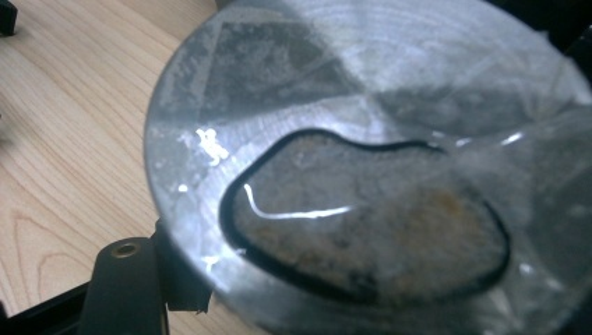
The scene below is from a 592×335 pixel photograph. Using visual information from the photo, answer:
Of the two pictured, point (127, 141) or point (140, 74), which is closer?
point (127, 141)

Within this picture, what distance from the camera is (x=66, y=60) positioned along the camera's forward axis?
18.6cm

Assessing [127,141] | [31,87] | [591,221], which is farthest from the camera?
[31,87]

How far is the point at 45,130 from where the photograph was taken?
0.525 feet

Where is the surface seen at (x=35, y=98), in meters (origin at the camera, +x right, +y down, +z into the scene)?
(-0.148, -0.040, 0.171)

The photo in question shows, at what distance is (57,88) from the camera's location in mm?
175

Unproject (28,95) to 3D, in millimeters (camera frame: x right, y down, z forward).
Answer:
(-153, -41, 173)

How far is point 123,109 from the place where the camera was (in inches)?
6.51

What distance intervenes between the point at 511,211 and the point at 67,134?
21.0 cm

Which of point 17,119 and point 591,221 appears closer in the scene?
point 591,221

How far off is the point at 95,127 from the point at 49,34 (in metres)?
0.096

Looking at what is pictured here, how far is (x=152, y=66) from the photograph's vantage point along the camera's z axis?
0.595ft

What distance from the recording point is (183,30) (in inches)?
7.74

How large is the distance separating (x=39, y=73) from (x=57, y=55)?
1.6cm

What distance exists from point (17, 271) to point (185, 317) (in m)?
0.087

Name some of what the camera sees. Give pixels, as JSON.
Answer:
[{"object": "silver lid", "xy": [363, 140]}]

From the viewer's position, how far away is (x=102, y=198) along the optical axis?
5.46 inches

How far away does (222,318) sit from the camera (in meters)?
0.090
